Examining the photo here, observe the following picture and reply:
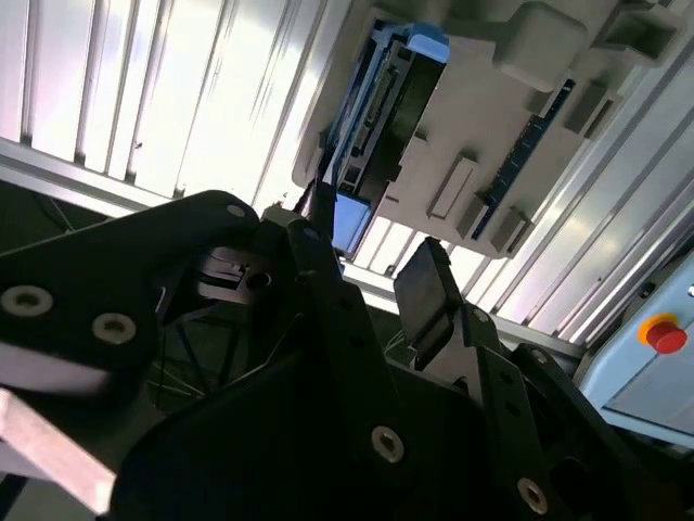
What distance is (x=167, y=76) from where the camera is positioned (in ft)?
1.036

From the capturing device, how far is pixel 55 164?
1.119 ft

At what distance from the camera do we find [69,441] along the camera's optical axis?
2.31 inches

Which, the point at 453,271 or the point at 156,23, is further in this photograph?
the point at 453,271

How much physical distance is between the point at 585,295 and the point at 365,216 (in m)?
0.333

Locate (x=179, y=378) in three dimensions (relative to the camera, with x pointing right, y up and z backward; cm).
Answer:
(-57.5, -42.0, -148.3)

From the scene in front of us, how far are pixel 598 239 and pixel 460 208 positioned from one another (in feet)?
0.475

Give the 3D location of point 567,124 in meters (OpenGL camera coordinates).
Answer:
(0.172, 0.103, -0.330)

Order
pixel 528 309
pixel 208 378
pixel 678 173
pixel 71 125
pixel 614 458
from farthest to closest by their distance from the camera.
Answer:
1. pixel 208 378
2. pixel 528 309
3. pixel 678 173
4. pixel 71 125
5. pixel 614 458

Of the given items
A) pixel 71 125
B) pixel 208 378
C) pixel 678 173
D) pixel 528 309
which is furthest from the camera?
pixel 208 378

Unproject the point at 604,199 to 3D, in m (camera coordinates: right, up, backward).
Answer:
(0.229, 0.051, -0.377)

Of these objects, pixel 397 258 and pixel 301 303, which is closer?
pixel 301 303

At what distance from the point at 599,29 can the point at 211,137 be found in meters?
0.296

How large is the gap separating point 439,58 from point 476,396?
13.0cm

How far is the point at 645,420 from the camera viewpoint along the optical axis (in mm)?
479

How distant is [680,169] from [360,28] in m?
0.299

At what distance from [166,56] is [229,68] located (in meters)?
0.045

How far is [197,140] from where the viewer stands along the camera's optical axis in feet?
1.117

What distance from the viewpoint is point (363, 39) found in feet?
0.959

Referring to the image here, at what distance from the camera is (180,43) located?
1.001 feet

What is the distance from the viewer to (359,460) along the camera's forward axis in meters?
0.060

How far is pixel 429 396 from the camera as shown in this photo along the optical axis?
0.088m

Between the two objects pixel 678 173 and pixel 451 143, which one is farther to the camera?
pixel 678 173
